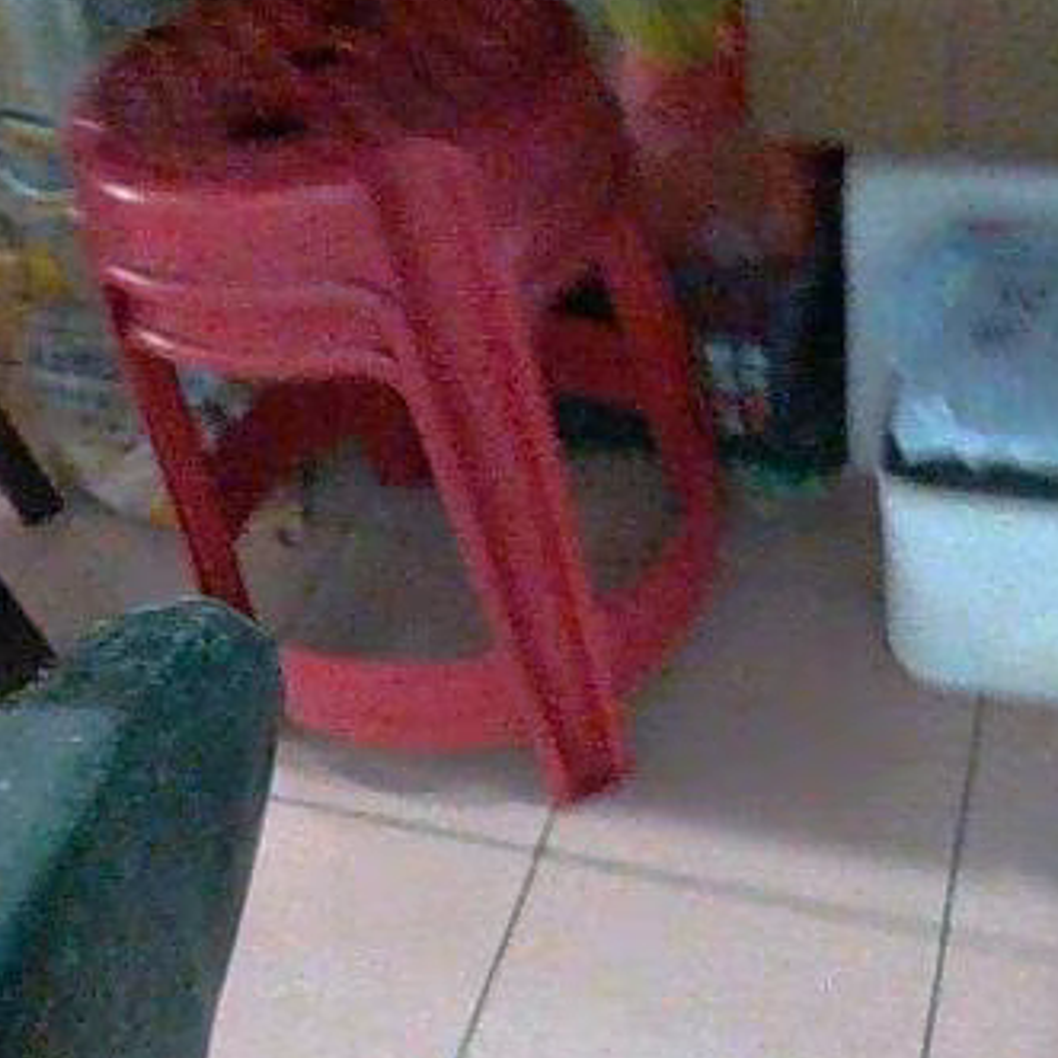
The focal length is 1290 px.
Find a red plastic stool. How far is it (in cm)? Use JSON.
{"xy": [353, 174], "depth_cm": 64.8}
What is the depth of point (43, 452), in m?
1.203
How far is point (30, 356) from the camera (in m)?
1.092
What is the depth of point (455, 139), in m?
0.658
